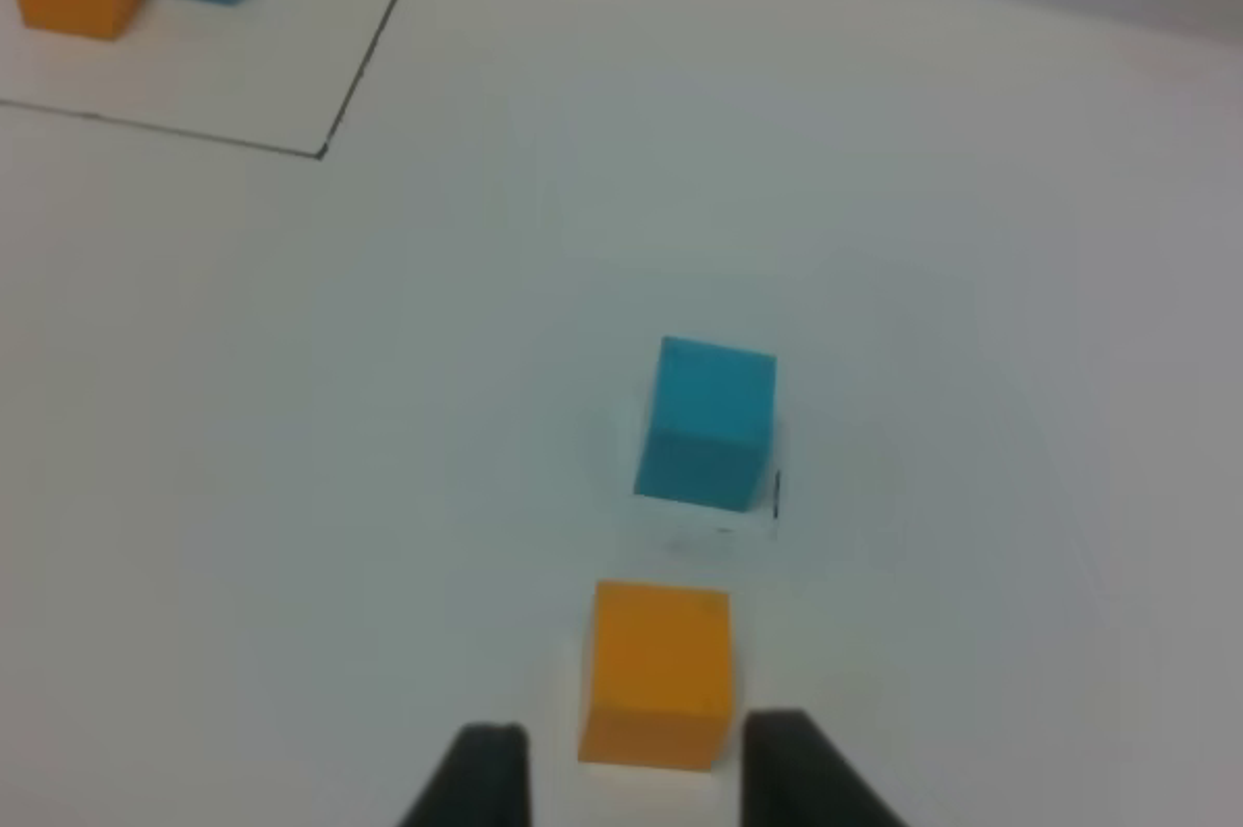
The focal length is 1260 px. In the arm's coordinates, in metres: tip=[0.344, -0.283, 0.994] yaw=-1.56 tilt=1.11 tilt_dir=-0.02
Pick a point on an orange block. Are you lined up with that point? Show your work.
Orange block: pixel (659, 676)
Spot straight below the gripper: below the picture
Offset right in the picture ≈ 0.038 m
Offset up in the picture ≈ 0.128 m
Picture right, in the arm's axes = (cos(yaw), sin(yaw)) = (cos(-1.56), sin(-1.56)) = (0.011, -1.000)
Picture up, in the arm's axes = (-sin(yaw), cos(yaw)) = (1.000, 0.011)
Move = offset right * picture right + offset up * picture up = 0.038 * (0.011, -1.000) + 0.128 * (1.000, 0.011) = (0.128, -0.037) m
Goal = tip + move = (0.344, -0.283) + (0.128, -0.037) = (0.472, -0.320) m
Length of the move = sqrt(0.128^2 + (-0.037)^2) = 0.133 m
Lined up (within 0.02 m)? 0.133 >= 0.02, so no
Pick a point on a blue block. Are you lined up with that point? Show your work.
Blue block: pixel (707, 427)
Spot straight below the gripper: below the picture
Offset right in the picture ≈ 0.059 m
Offset up in the picture ≈ 0.220 m
Picture right, in the arm's axes = (cos(yaw), sin(yaw)) = (cos(-1.56), sin(-1.56)) = (0.011, -1.000)
Picture up, in the arm's axes = (-sin(yaw), cos(yaw)) = (1.000, 0.011)
Move = offset right * picture right + offset up * picture up = 0.059 * (0.011, -1.000) + 0.220 * (1.000, 0.011) = (0.221, -0.057) m
Goal = tip + move = (0.344, -0.283) + (0.221, -0.057) = (0.565, -0.340) m
Length of the move = sqrt(0.221^2 + (-0.057)^2) = 0.228 m
Lined up (within 0.02 m)? 0.228 >= 0.02, so no
